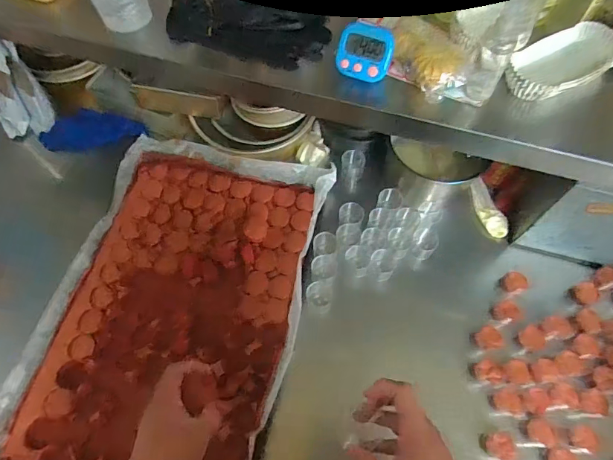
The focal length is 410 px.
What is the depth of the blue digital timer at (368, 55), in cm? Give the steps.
Opposite edges: (373, 24), (357, 80)
Physical span ≈ 7.4 cm
Span in pixels = √((373 − 357)² + (80 − 24)²) = 58 px
Distance = focal length × physical span / span in pixels = 410 × 7.4 / 58 = 52.3 cm
